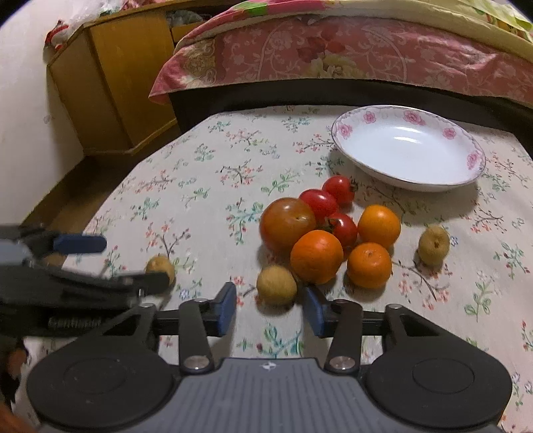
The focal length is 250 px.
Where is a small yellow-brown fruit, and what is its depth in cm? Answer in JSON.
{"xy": [276, 285], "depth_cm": 15.3}
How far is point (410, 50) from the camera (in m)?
0.249
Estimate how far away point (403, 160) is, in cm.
23.5
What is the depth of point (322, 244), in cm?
14.2
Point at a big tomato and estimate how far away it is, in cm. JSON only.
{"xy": [287, 222], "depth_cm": 16.5}
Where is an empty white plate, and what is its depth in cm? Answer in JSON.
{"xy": [409, 147], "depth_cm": 24.9}
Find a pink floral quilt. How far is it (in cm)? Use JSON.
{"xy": [333, 53], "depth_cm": 30.1}
